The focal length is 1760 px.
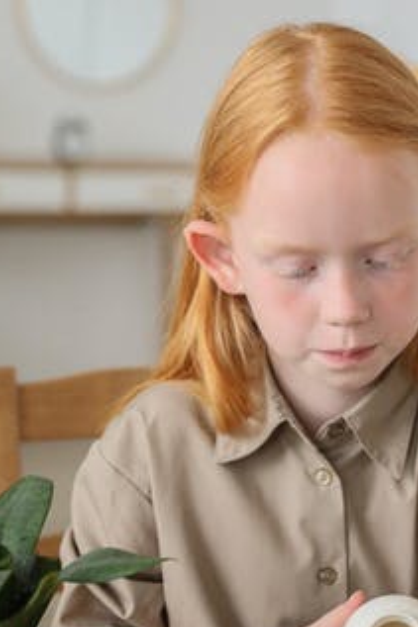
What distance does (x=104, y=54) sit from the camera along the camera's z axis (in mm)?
5874

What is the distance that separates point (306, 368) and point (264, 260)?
126 millimetres

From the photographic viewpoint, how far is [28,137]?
5.78 metres

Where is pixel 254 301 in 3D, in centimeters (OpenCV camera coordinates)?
(3, -1, 127)

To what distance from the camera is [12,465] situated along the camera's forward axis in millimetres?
1650

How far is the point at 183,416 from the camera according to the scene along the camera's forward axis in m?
1.41

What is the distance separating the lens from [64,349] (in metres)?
5.97

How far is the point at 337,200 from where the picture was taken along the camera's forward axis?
1.21 meters

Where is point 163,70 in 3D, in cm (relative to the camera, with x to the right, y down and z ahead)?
(-15, -81, 597)

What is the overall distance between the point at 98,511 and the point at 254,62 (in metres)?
0.37

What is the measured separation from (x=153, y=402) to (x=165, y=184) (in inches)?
166

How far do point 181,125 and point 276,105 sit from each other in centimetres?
480

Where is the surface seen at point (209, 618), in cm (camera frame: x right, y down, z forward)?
(0, 24, 138)

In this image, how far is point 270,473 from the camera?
54.9 inches

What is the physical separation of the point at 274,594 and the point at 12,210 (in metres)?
4.10

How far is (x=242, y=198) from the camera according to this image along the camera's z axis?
1.28m

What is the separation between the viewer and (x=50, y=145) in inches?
228

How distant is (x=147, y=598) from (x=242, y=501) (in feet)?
0.35
